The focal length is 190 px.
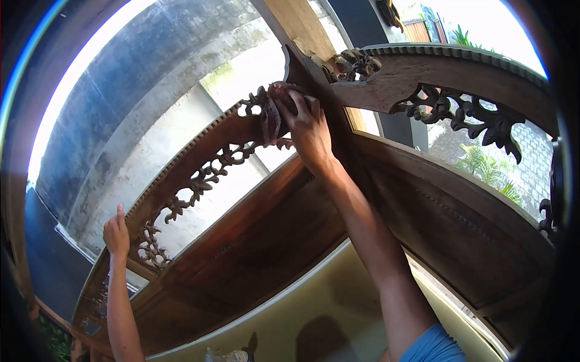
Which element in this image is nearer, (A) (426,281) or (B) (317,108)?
(B) (317,108)

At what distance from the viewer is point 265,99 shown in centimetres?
36.7

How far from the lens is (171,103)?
121.3cm

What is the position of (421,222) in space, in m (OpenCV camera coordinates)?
(0.334, 0.088, 0.347)

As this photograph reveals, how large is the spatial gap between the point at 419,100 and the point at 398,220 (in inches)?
14.90

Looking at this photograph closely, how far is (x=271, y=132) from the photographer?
0.354 metres

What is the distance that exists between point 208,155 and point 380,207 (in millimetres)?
498

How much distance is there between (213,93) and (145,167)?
93.3 cm

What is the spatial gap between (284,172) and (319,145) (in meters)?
0.157

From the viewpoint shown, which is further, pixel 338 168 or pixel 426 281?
pixel 426 281

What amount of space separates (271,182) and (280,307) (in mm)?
620

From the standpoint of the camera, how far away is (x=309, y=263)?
0.694 metres

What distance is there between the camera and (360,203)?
0.962 feet

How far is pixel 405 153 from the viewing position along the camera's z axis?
27.9 cm

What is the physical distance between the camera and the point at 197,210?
5.792 ft

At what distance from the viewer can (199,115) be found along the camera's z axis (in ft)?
4.448

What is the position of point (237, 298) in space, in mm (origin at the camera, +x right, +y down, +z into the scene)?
(-169, 431, 599)

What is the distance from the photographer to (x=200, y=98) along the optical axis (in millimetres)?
1296

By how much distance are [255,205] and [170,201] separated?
0.703ft

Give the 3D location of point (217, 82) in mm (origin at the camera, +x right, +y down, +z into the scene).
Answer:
(-490, -790, 1201)
